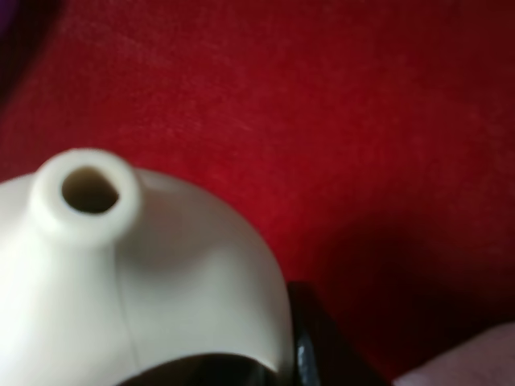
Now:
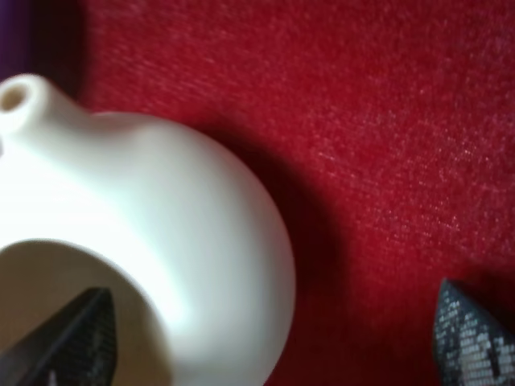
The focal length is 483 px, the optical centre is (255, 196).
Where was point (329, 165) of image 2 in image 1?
[209, 50]
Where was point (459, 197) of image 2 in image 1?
[283, 69]
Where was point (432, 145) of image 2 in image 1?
[266, 36]
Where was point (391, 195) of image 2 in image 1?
[245, 69]
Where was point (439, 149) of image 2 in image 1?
[270, 39]
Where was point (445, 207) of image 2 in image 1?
[275, 75]
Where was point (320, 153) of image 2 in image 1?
[204, 43]
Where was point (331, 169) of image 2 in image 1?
[211, 53]
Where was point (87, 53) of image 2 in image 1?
out of view
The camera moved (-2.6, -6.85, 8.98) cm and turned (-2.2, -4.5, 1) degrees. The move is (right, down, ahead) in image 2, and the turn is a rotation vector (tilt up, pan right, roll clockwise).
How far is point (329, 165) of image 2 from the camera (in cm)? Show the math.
Same point in image 1: (209, 50)
Lens distortion: small
With the camera's turn undone = (209, 50) rotated by (2.2, 4.5, -1) degrees = (244, 31)
Parallax in y = 31 − 165 = -134 px
Pixels from centre = 31 − 196 = -165 px
Depth = (focal length × move down − pixels from centre × move ahead) / parallax = (483 × (-6.85) − (-165) × 8.98) / (-134) = (-3308.55 − (-1481.7)) / (-134) = -1826.85 / (-134) = 13.6 cm
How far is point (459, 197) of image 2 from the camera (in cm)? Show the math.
Same point in image 1: (283, 69)
Lens distortion: small
With the camera's turn undone = (283, 69) rotated by (2.2, 4.5, -1) degrees = (319, 47)
Parallax in y = 47 − 197 = -150 px
Pixels from centre = 47 − 196 = -149 px
Depth = (focal length × move down − pixels from centre × move ahead) / parallax = (483 × (-6.85) − (-149) × 8.98) / (-150) = (-3308.55 − (-1338.02)) / (-150) = -1970.53 / (-150) = 13.1 cm
